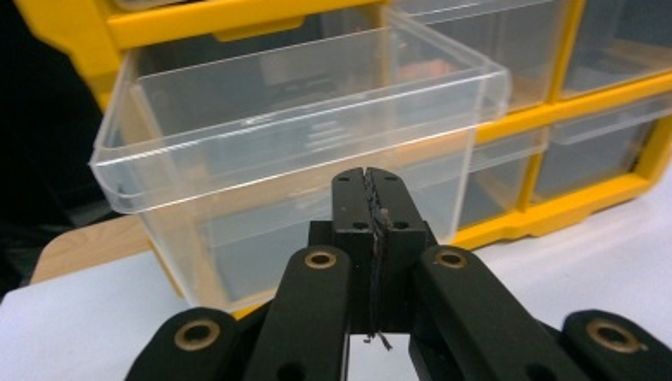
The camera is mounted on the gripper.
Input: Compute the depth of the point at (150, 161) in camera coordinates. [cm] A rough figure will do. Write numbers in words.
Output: Ten centimetres
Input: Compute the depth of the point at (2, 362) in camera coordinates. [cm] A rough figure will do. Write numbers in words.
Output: Twenty-seven centimetres
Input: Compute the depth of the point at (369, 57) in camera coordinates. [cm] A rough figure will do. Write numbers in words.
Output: Eighteen centimetres
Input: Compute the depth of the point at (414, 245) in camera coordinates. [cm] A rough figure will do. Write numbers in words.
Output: Eight centimetres
